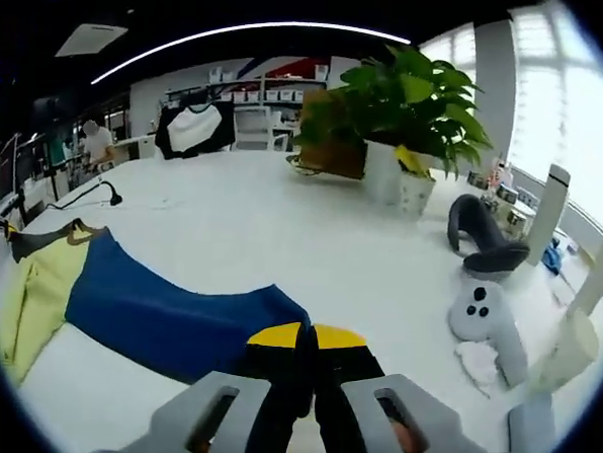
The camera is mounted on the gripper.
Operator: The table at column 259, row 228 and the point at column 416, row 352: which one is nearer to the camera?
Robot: The point at column 416, row 352
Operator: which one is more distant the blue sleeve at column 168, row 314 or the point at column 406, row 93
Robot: The point at column 406, row 93
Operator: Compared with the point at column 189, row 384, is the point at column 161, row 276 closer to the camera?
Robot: No
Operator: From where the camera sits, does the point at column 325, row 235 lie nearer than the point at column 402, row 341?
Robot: No
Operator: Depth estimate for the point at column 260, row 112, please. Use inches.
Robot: About 77.1 inches
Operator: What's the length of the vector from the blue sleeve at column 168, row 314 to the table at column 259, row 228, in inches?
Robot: About 7.7 inches
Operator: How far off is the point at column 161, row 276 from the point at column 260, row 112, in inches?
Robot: About 84.7 inches
